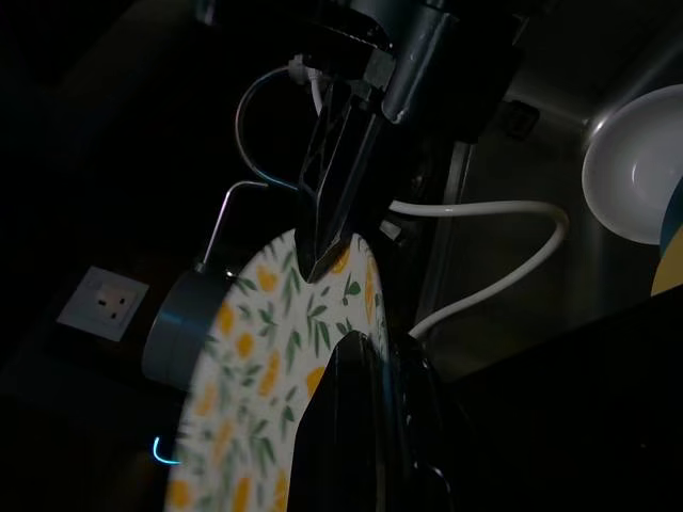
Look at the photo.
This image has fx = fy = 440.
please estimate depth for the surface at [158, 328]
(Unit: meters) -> 0.437 meters
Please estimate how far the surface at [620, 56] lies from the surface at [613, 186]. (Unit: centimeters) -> 19.8 centimeters
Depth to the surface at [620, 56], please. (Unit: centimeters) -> 54.9 centimeters
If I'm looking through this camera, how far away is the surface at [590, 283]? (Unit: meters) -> 0.516 meters
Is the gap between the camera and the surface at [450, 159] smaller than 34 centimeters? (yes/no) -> no
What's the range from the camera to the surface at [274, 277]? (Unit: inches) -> 6.9 inches
